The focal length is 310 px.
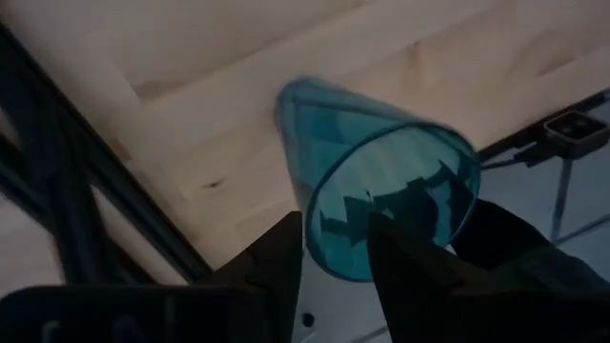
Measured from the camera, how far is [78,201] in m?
0.184

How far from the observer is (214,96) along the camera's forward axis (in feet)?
0.851

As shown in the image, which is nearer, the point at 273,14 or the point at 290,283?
the point at 290,283

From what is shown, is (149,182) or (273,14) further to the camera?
(149,182)

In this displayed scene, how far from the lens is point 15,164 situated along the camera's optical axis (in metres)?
0.218

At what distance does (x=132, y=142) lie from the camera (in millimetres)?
260

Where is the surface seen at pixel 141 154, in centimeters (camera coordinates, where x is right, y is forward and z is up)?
(-14.4, 26.7, 1.7)

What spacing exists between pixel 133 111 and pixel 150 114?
0.47 inches

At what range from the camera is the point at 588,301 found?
1.38 inches

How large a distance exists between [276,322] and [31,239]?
1.018 feet

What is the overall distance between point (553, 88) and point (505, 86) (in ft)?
0.238

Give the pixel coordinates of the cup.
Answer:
(382, 181)

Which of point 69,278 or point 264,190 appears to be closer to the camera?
point 69,278

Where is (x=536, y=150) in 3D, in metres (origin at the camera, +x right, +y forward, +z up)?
(0.274, 0.366, 0.030)

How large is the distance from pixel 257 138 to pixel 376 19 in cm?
14.8

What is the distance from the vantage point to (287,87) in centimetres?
26.9

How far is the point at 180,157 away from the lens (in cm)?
27.9

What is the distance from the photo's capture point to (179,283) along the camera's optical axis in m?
0.332
